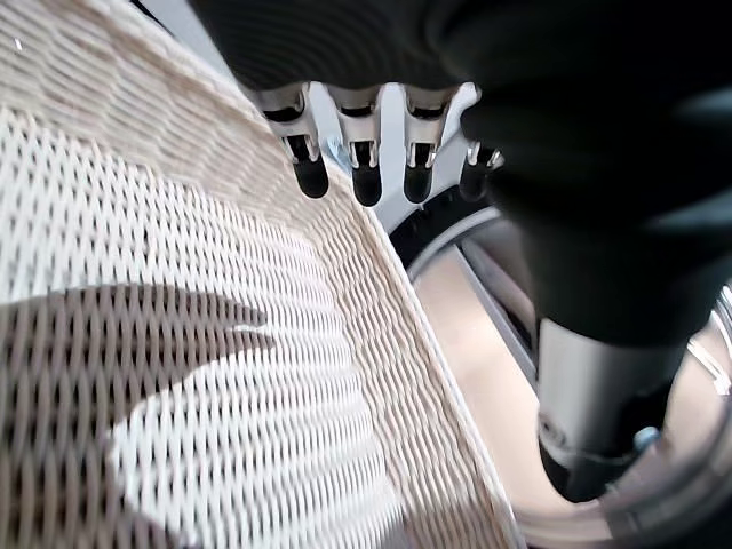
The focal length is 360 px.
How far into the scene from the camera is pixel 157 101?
7.68 inches

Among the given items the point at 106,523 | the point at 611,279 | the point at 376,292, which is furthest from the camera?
the point at 376,292

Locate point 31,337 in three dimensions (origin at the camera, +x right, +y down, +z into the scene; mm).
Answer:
(-114, 14, 120)

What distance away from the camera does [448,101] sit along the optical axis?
10.6 cm

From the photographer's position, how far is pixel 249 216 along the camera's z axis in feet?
0.886

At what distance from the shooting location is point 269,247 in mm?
268

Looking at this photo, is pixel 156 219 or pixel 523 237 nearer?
pixel 523 237

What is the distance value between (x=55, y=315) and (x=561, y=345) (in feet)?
0.533

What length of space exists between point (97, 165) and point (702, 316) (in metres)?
0.239

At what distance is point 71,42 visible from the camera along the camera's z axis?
0.531ft

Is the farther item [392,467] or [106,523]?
[392,467]

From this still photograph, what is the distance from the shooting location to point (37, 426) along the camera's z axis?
109 millimetres

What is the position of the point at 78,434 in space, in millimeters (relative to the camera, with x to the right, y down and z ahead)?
(-95, 45, 116)

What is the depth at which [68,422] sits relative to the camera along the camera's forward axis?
0.115m

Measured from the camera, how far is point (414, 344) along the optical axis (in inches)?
10.78

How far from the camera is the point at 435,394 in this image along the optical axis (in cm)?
25.9

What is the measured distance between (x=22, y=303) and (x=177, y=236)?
8.7 cm

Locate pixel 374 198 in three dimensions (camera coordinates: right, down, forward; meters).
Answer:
(0.000, -0.045, 0.167)

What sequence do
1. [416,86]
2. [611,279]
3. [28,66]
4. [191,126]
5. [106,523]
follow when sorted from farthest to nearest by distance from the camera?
[191,126] > [28,66] > [106,523] > [416,86] > [611,279]

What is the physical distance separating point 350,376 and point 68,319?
0.170 meters

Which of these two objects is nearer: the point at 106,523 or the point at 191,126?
the point at 106,523

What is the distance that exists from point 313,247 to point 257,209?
6.0 centimetres

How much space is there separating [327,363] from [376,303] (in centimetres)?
6.7
